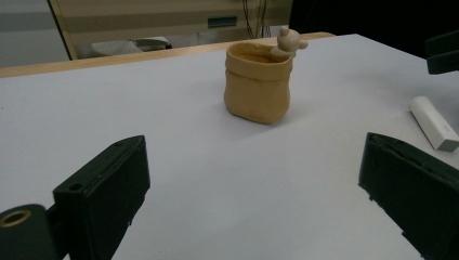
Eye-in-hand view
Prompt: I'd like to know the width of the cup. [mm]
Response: About 71 millimeters

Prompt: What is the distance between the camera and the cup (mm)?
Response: About 256 millimeters

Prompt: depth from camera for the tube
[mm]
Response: About 288 millimeters

